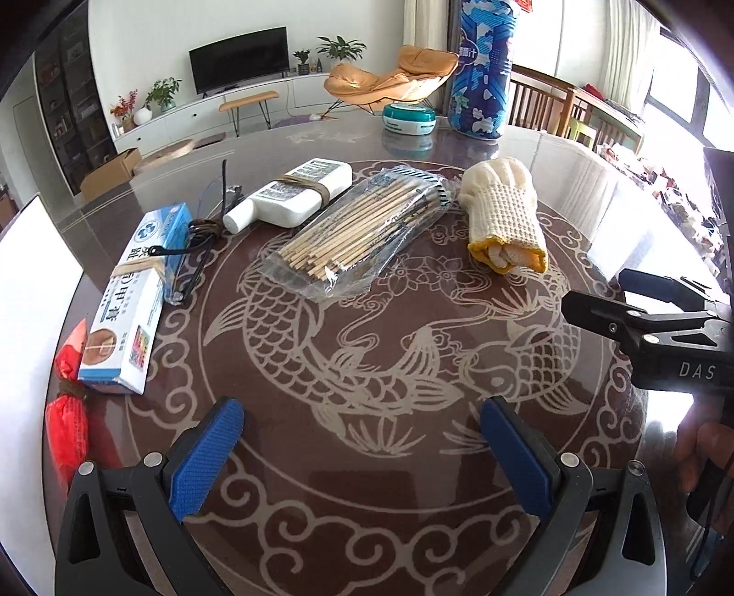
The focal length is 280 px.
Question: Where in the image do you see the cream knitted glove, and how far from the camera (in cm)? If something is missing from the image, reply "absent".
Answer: (502,215), 14.4 centimetres

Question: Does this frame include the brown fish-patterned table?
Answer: Yes

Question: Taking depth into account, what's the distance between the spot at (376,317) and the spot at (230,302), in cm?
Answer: In the real scene, the spot at (376,317) and the spot at (230,302) are separated by 8.4 centimetres, point to point.

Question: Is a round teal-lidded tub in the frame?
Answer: Yes

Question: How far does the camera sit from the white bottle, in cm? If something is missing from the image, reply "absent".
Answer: The camera is separated from the white bottle by 18.5 centimetres.

